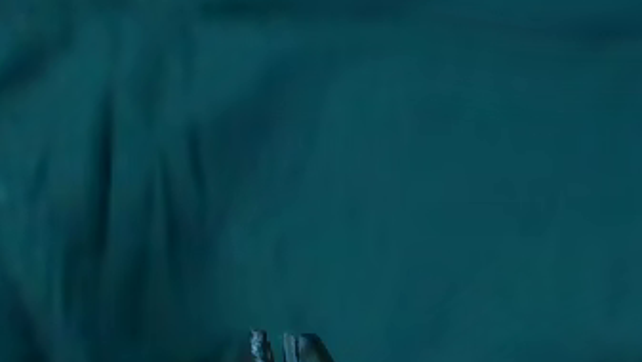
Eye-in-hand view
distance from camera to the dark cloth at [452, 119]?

about 0.246 meters

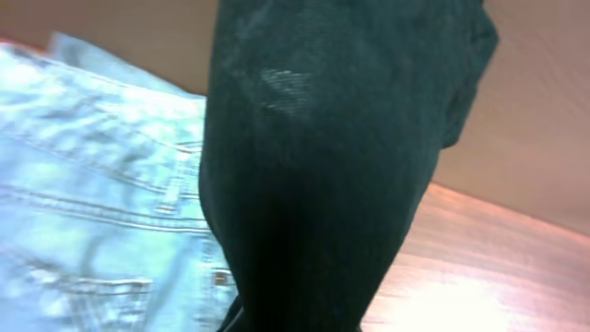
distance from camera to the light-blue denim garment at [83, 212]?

about 0.193 meters

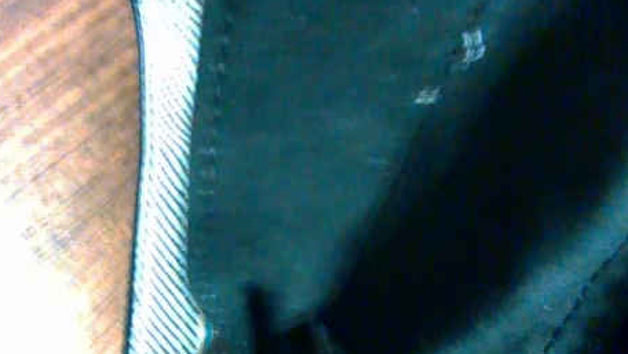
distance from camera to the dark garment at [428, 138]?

about 0.140 meters

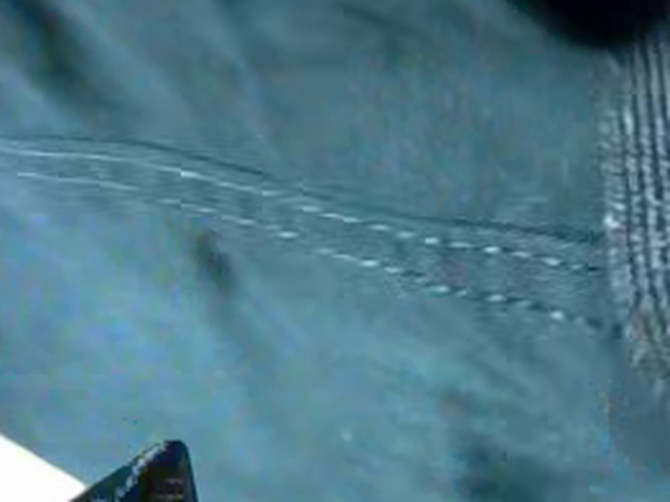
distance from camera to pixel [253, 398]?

about 0.163 meters

